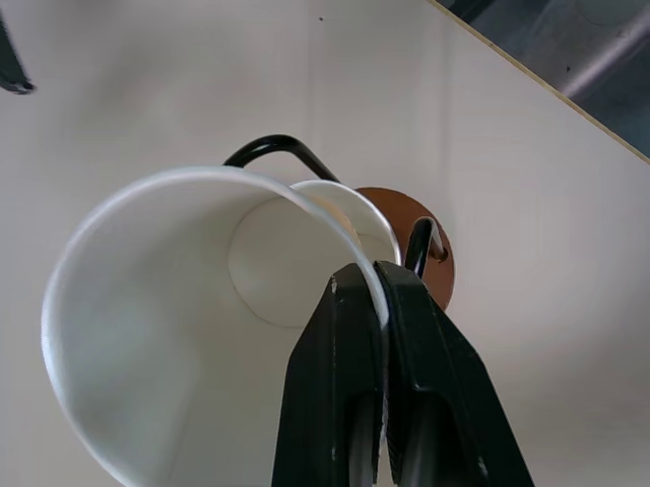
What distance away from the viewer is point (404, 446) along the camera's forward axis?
0.211ft

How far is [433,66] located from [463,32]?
27 millimetres

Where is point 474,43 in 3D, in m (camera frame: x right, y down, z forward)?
(0.091, -0.125, 0.243)

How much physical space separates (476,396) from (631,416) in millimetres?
207

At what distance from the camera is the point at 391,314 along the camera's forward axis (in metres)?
0.072

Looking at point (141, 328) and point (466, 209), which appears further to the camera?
point (466, 209)

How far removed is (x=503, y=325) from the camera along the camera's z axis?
0.224m

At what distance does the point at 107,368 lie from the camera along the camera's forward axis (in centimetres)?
8.8

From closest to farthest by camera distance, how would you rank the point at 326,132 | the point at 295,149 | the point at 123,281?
the point at 123,281 → the point at 295,149 → the point at 326,132

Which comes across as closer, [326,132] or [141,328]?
[141,328]

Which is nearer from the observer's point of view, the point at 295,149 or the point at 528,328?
the point at 295,149

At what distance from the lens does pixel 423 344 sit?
65mm

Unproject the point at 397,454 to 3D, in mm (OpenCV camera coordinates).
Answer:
(12, 35, 67)

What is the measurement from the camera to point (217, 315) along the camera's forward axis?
142mm

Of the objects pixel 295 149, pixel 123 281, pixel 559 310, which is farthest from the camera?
pixel 559 310

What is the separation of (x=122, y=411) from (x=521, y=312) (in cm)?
20.5

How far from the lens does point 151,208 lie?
8.0cm

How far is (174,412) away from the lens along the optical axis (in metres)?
0.099

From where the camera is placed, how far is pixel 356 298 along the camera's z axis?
0.240 ft

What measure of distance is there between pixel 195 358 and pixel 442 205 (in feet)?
0.563

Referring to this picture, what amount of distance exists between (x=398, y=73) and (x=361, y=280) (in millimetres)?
215

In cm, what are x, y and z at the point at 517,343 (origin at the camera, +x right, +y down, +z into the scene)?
(10.7, 5.4, 22.2)

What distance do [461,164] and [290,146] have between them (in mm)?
127
